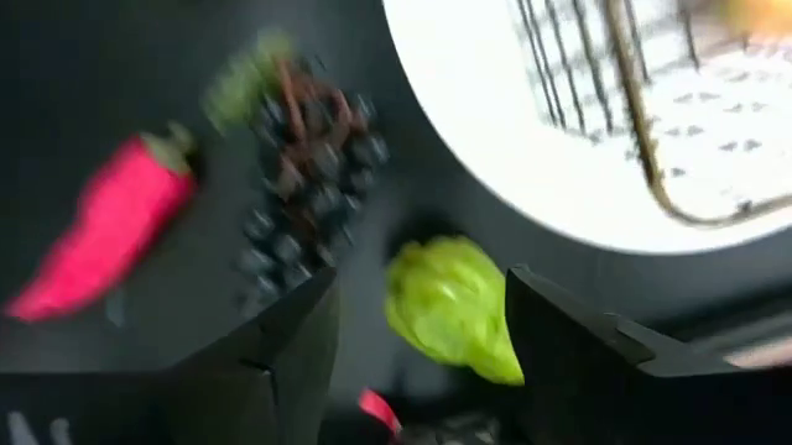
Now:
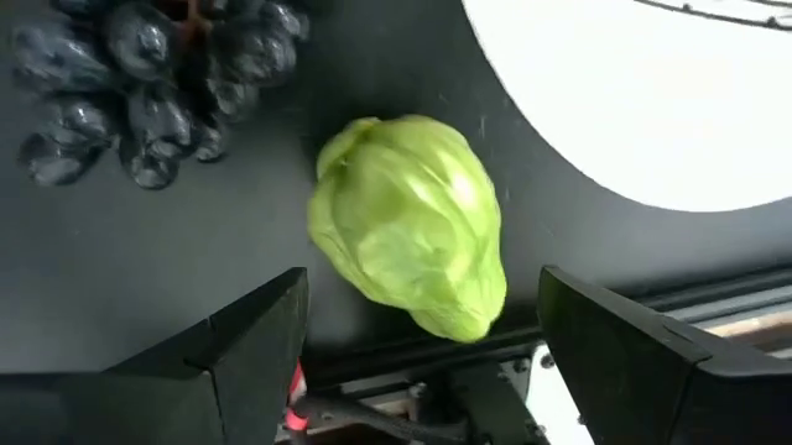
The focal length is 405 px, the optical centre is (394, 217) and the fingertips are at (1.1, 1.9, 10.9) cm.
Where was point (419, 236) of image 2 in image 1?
[448, 317]
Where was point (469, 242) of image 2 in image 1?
[483, 314]
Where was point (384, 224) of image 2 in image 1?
[425, 313]
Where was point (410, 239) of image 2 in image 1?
[443, 319]
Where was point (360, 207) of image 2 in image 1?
[410, 304]
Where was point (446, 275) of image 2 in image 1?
[473, 338]
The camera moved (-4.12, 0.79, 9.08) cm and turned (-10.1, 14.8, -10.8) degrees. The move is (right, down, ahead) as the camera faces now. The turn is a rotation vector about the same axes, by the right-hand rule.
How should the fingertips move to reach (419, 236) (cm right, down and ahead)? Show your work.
Match in image 1: (448, 317)
Lens distortion: small
Corrected for the turn = (448, 317) rotated by (10.1, -14.8, 10.8) degrees = (330, 242)
Parallax in x = 330 − 419 = -89 px
Pixels from centre = 330 − 394 = -64 px
Depth = (focal length × move right − pixels from centre × move ahead) / parallax = (405 × (-4.12) − (-64) × 9.08) / (-89) = (-1668.6 − (-581.12)) / (-89) = -1087.48 / (-89) = 12.2 cm
Right of the camera = (x − centre x) × depth / focal length = (419 − 394) × 12.2 / 405 = 0.8 cm
Down from the camera = (y − centre y) × depth / focal length = (236 − 217) × 12.2 / 405 = 0.6 cm
Offset = (right, down, depth) − fingertips = (0.8, 0.6, 12.2) − (1.1, 1.9, 10.9) = (-0.3, -1.3, 1.3) cm
Between the fingers? no
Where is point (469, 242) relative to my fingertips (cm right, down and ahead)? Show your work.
Match in image 1: (483, 314)
Lens distortion: small
Corrected for the turn = (483, 314) rotated by (10.1, -14.8, 10.8) degrees = (364, 244)
Parallax in x = 364 − 469 = -105 px
Pixels from centre = 364 − 394 = -30 px
Depth = (focal length × move right − pixels from centre × move ahead) / parallax = (405 × (-4.12) − (-30) × 9.08) / (-105) = (-1668.6 − (-272.4)) / (-105) = -1396.2 / (-105) = 13.3 cm
Right of the camera = (x − centre x) × depth / focal length = (469 − 394) × 13.3 / 405 = 2.5 cm
Down from the camera = (y − centre y) × depth / focal length = (242 − 217) × 13.3 / 405 = 0.8 cm
Offset = (right, down, depth) − fingertips = (2.5, 0.8, 13.3) − (1.1, 1.9, 10.9) = (1.4, -1.1, 2.4) cm
Between the fingers? no
